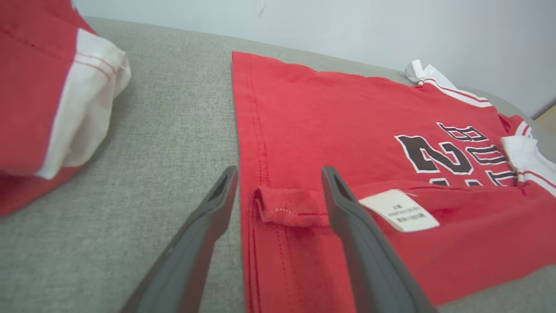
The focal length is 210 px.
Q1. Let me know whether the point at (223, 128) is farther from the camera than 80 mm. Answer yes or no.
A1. Yes

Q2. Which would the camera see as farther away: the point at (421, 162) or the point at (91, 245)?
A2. The point at (421, 162) is further away.

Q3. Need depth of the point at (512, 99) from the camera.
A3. Roughly 685 mm.

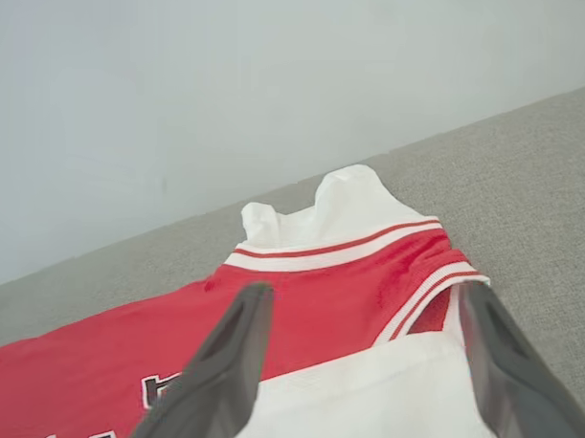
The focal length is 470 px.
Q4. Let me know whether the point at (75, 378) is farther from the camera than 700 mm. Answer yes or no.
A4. No

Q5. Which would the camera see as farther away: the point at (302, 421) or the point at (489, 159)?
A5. The point at (489, 159) is further away.

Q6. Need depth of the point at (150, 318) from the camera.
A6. Roughly 336 mm.

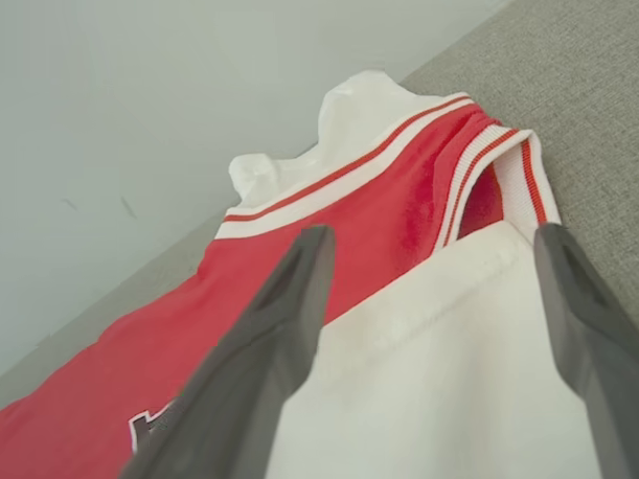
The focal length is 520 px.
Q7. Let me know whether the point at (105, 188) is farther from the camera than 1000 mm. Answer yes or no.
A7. No

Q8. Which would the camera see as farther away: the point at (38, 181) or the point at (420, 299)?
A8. The point at (38, 181) is further away.

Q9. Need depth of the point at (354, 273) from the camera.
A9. Roughly 191 mm.

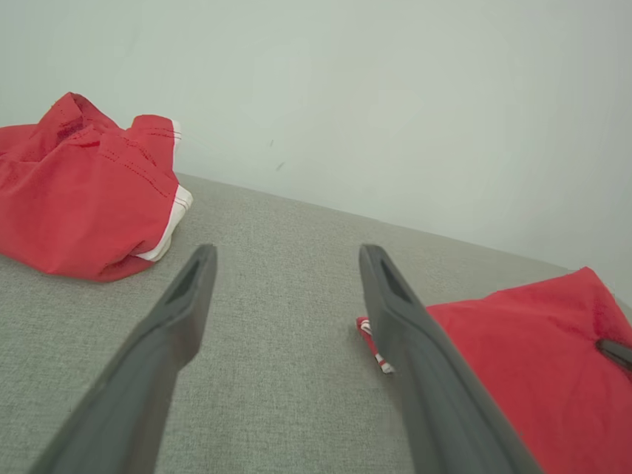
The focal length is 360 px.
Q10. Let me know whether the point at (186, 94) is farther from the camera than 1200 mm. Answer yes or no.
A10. No

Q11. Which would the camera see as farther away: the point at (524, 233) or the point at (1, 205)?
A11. The point at (524, 233) is further away.

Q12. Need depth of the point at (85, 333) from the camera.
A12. Roughly 204 mm.

